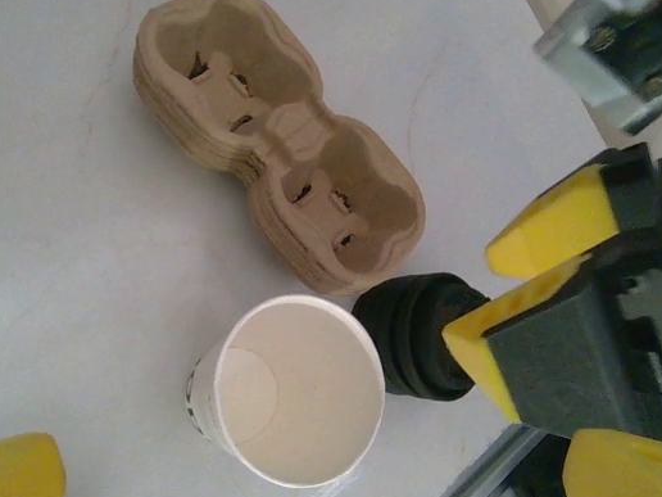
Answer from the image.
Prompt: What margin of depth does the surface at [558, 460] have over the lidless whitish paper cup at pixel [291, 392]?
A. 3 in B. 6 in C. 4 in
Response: C. 4 in

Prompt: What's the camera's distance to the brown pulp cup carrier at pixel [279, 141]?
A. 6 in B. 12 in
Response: B. 12 in

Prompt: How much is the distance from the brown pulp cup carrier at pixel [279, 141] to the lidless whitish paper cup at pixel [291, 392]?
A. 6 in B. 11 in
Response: A. 6 in

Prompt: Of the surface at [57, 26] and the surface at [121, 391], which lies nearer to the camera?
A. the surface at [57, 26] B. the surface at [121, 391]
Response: B. the surface at [121, 391]

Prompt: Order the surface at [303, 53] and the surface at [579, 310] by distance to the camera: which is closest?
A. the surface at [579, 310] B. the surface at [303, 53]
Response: A. the surface at [579, 310]

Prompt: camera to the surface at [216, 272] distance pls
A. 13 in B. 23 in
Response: A. 13 in

